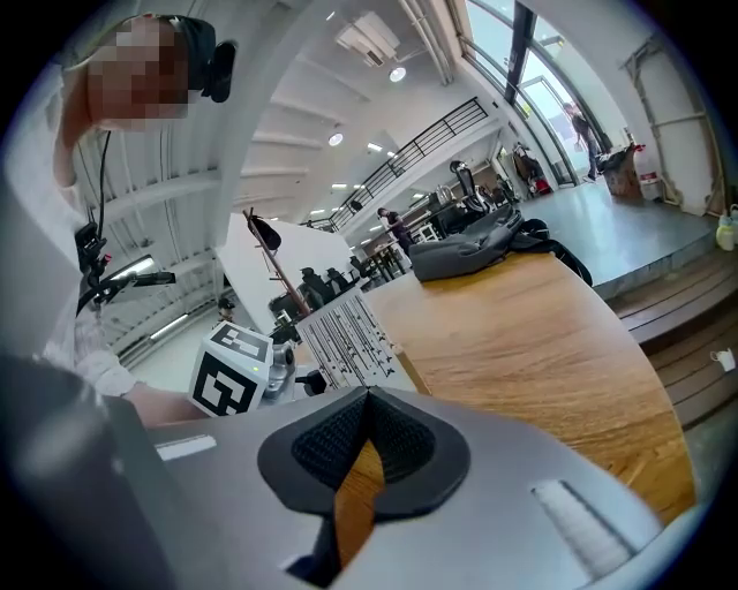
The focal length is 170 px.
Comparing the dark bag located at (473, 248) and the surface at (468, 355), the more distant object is the dark bag located at (473, 248).
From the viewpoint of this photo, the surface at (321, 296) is 2.679 meters away.
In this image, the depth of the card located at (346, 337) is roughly 0.193 meters.
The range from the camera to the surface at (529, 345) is 0.145 meters.
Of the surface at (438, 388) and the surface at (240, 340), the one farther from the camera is the surface at (438, 388).
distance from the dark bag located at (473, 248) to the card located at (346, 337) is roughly 0.385 meters
